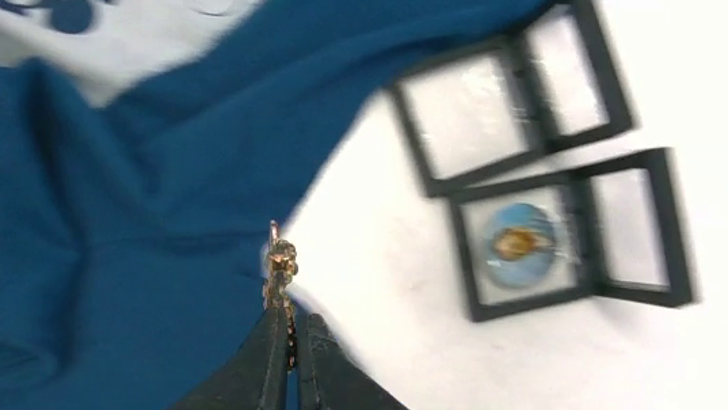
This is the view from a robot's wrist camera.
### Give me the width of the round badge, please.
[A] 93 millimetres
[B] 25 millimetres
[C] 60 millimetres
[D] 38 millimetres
D

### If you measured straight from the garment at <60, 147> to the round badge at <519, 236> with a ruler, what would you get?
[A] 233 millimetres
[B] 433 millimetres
A

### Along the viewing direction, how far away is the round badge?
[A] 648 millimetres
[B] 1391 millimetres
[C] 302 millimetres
C

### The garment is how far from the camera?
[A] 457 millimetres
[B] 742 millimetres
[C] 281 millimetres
C

